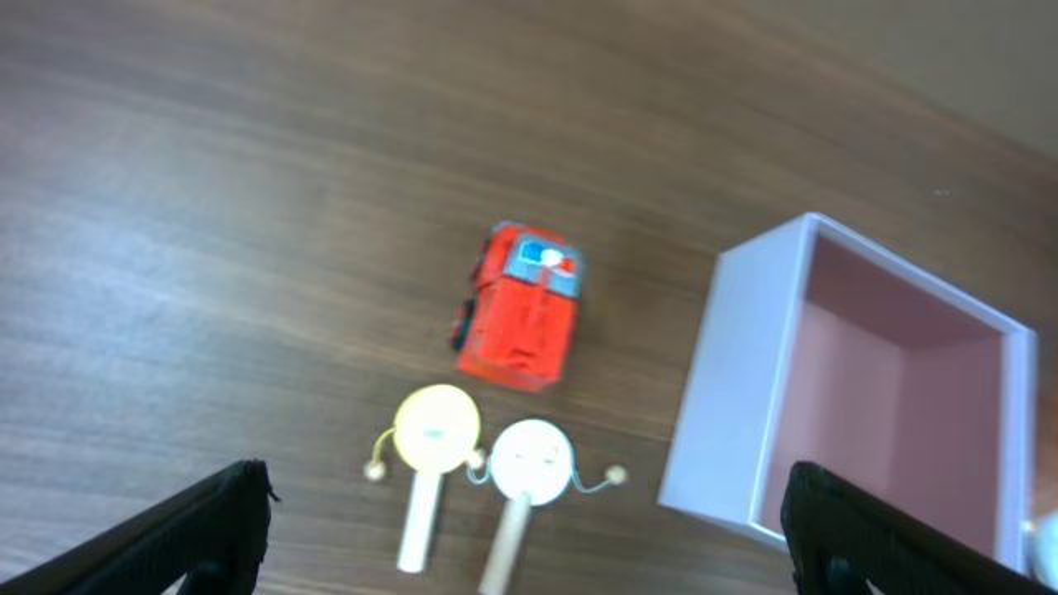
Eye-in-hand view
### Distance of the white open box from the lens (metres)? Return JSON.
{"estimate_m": 0.421}

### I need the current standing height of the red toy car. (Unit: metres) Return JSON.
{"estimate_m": 0.072}

